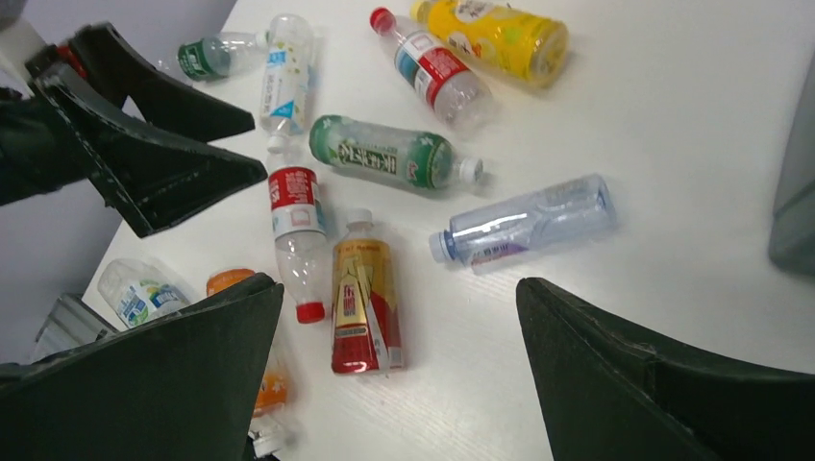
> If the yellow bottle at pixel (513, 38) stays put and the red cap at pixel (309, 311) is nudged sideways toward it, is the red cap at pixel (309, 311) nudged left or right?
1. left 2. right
2
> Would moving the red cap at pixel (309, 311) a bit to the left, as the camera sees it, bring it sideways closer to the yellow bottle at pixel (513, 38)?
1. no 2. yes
1
